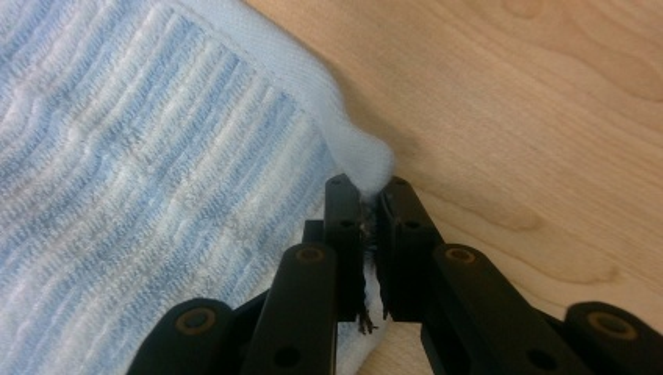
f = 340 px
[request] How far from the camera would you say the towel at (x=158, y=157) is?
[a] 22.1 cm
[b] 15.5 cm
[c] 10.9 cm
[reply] c
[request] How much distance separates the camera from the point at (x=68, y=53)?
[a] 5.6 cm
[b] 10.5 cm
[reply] b
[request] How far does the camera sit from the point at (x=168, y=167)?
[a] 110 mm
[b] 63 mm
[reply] a
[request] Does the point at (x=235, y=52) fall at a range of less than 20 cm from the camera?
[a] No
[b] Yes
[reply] b
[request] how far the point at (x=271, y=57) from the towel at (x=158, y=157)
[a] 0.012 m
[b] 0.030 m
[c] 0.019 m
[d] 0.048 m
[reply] d
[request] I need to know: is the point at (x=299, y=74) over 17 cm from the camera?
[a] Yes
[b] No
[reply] b
